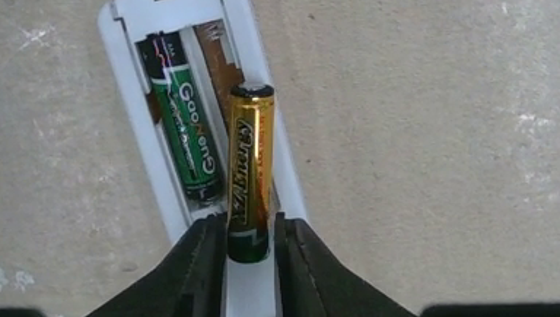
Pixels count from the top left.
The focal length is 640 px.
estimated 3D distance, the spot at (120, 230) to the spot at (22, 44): 5.9 cm
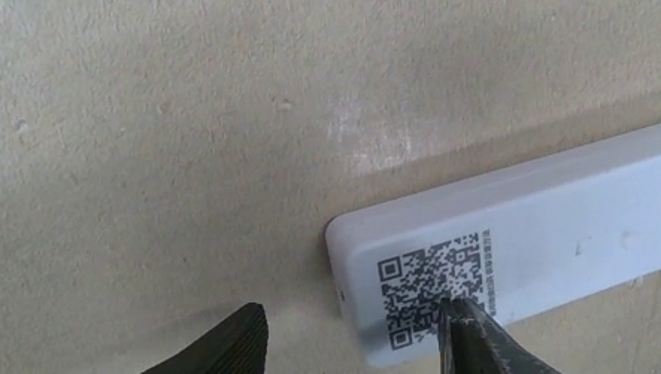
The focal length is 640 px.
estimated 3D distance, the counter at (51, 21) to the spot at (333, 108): 6.0 cm
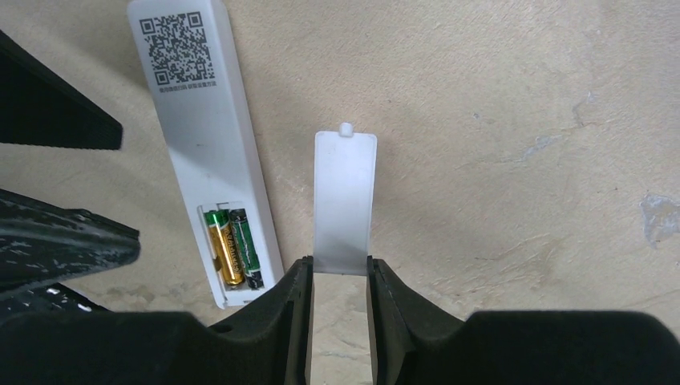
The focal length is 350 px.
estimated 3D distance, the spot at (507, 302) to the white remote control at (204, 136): 18.9 cm
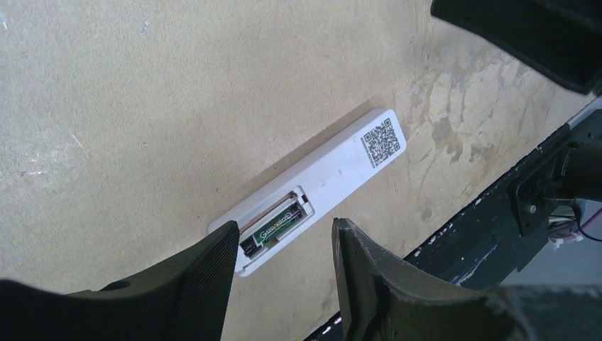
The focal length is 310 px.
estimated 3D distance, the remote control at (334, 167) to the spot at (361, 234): 8.4 cm
